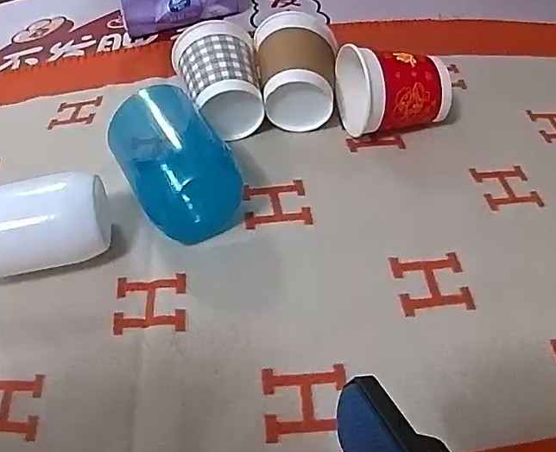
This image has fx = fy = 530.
what depth is pixel (x=285, y=300) at
Give it in cm. Answer in JSON. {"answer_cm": 31.9}
Identify the one closer to the camera: pixel (x=278, y=272) or pixel (x=68, y=40). Answer in JSON. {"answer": "pixel (x=278, y=272)"}
Find the depth of pixel (x=33, y=210). Give it in cm. Answer in JSON. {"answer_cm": 30.8}
Compute the depth of pixel (x=470, y=109) in camera coordinates. Give it in cm. Answer in JSON. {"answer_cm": 44.5}
Is pixel (x=312, y=344) nearer the camera than pixel (x=447, y=174) is? Answer in JSON. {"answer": true}
